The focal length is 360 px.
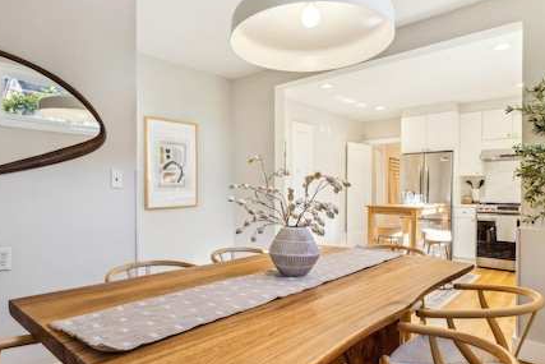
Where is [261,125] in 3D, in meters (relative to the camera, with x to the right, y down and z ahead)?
(-0.13, -0.60, 3.98)

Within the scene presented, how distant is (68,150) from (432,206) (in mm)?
4376

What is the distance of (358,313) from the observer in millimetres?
1120

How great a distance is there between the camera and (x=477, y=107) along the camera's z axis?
17.9 feet

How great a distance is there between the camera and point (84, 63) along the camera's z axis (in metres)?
2.19

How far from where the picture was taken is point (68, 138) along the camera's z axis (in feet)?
6.83

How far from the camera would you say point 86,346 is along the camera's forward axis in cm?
87

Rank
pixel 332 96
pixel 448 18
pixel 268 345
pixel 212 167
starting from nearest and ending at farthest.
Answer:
pixel 268 345
pixel 448 18
pixel 212 167
pixel 332 96

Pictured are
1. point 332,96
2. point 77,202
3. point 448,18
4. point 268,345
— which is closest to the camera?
point 268,345

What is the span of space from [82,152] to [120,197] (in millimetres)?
370

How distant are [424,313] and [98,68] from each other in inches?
87.8

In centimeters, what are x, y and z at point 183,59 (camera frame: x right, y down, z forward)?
(-89, -121, 365)

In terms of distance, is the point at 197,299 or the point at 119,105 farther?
the point at 119,105

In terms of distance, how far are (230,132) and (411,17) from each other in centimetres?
220

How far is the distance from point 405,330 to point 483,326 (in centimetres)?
223

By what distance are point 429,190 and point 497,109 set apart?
4.77ft

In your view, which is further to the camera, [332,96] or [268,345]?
[332,96]

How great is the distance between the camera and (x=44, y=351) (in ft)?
6.49

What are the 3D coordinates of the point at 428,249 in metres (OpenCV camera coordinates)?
(2.49, 1.10, 5.77)

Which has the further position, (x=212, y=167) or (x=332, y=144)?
(x=332, y=144)

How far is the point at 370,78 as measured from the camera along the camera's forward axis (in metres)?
4.37

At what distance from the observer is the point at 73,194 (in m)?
2.11

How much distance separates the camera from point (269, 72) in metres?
3.93
